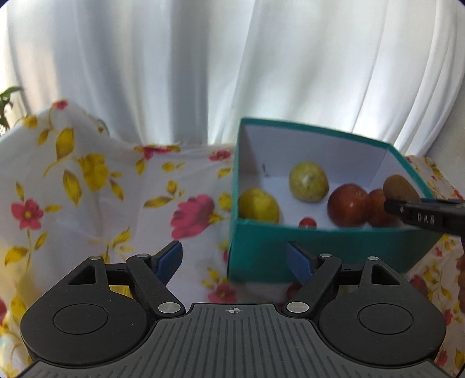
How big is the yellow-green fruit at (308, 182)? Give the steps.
Actual size ≈ 6.3 cm
Edge pixels: (307, 162), (310, 202)
Apparent size = √((310 - 307)² + (202 - 162)²) = 40 px
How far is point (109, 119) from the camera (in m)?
0.383
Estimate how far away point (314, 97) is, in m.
0.410
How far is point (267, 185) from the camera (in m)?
0.373
